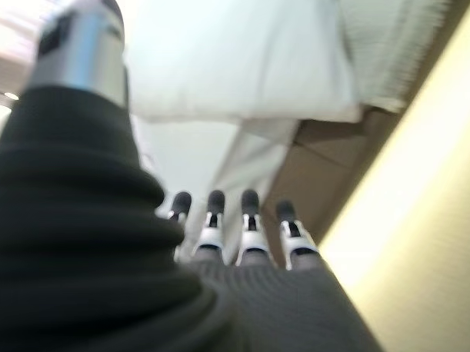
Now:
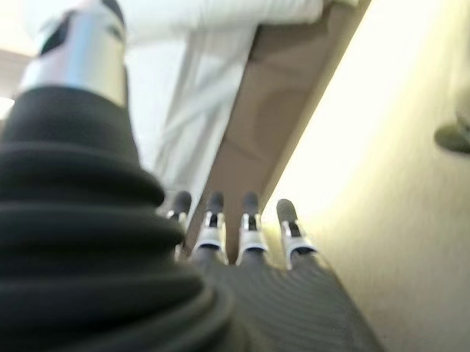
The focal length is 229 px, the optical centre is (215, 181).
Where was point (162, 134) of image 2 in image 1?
[207, 193]
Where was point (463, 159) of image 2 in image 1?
out of view
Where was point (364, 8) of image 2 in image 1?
[403, 114]
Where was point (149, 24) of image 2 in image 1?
[214, 110]
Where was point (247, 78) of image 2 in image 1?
[289, 157]
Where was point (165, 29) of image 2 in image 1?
[225, 116]
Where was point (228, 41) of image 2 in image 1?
[275, 127]
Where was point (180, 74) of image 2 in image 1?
[231, 148]
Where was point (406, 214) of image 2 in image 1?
[447, 320]
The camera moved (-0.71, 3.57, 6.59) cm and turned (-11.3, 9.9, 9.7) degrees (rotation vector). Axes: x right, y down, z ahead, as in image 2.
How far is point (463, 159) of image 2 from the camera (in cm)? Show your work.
Match in image 1: out of view, so can't triangulate
Depth by eye ≈ 48.8 cm
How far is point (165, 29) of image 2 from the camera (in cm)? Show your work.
Match in image 1: (225, 116)
Lens distortion: small
Without the rotation = (225, 116) rotated by (11.3, -9.9, -9.7) degrees = (168, 65)
Parallax in y = 65 - 29 = 36 px
Pixels from centre = 65 - 181 = -116 px
Depth = (focal length · move down - pixels from centre · move ahead) / parallax = (229 · 3.57 - (-116) · 6.59) / 36 = (817.53 - (-764.44)) / 36 = 1581.97 / 36 = 43.9 cm
